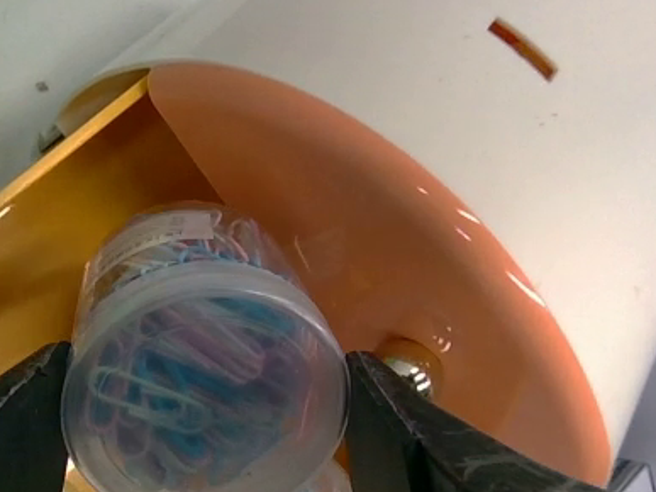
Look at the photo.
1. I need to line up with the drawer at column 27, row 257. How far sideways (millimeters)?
Roughly 70 mm to the left.
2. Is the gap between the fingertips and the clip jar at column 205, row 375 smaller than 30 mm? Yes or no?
Yes
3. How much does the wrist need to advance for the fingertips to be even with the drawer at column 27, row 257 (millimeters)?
Roughly 80 mm.
